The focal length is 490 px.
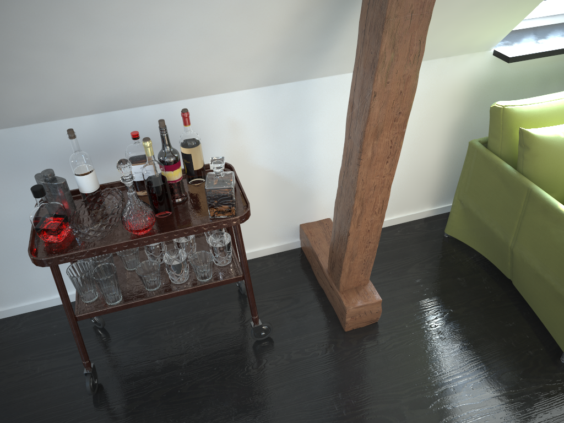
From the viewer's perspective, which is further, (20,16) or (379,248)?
(379,248)

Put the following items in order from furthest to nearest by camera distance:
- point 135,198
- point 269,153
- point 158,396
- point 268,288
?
point 268,288
point 269,153
point 158,396
point 135,198

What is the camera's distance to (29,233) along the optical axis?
215 cm

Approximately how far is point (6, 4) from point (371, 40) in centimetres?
97

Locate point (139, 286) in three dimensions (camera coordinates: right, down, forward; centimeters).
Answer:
(-57, 30, 193)

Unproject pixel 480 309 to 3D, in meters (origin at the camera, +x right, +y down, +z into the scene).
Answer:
(0.93, 0.46, 2.29)

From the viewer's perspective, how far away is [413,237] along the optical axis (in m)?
2.71

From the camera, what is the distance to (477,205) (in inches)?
94.2

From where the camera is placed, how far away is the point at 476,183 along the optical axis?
2.36 meters

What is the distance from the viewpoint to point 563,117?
219 cm

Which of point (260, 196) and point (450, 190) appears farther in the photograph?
point (450, 190)

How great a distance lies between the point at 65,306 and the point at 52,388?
0.52 metres

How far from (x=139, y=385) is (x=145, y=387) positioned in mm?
28

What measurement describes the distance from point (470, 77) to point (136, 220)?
1.73 metres

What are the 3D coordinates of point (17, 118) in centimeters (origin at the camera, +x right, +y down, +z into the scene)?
(-98, -34, 181)

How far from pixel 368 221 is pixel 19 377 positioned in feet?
5.31

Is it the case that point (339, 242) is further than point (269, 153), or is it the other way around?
point (269, 153)

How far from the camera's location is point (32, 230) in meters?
1.71

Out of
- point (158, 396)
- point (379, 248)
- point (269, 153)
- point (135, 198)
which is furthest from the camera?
point (379, 248)

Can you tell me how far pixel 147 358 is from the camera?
2.14 metres

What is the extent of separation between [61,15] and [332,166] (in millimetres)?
1430

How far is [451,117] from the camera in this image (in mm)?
2484

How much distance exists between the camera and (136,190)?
1.87m
